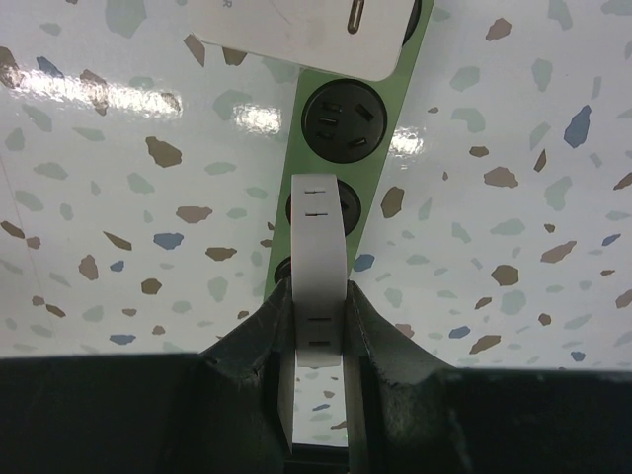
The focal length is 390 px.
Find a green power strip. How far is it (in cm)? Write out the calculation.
Location: (380, 158)
Opposite edges: (290, 130), (384, 159)
Size in the image = sqrt((384 - 290)^2 + (159 - 130)^2) = 98 px
True size: about 4.5 cm
Distance from the camera = focal length * true size / size in the image = 390 * 4.5 / 98 = 17.9 cm
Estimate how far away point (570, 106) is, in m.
0.194
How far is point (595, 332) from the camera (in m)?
0.289
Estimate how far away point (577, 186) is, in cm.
21.9
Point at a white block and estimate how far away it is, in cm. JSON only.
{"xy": [296, 35], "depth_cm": 9.8}
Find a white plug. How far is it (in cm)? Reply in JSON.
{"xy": [318, 247], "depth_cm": 11.8}
